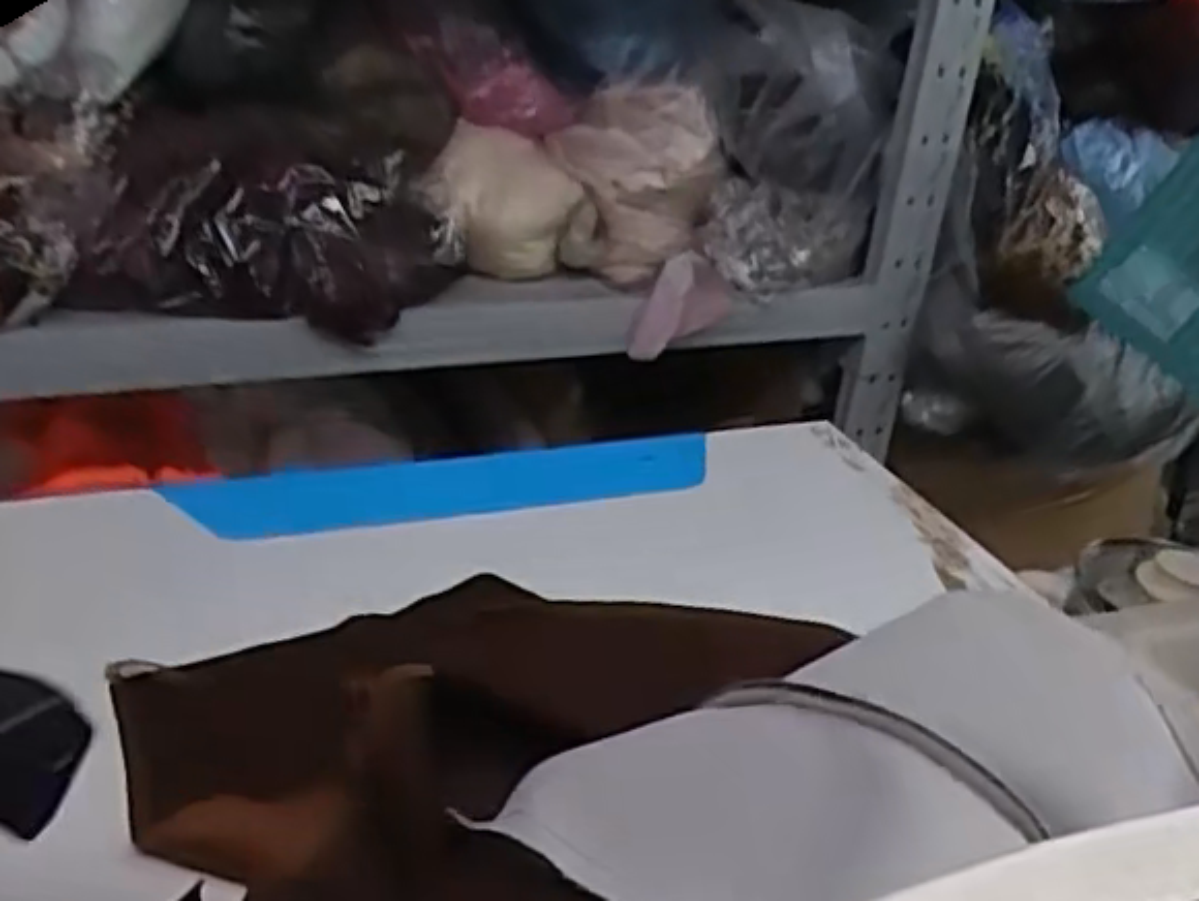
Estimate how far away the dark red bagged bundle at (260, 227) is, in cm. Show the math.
Edges: (99, 221), (462, 268)
Physical size ~ 35.8 cm
Size in the image = sqrt((462 - 99)**2 + (268 - 221)**2) = 366 px
Focal length ~ 1180 px
Depth = focal length * physical size / size in the image = 1180 * 35.8 / 366 = 115.4 cm
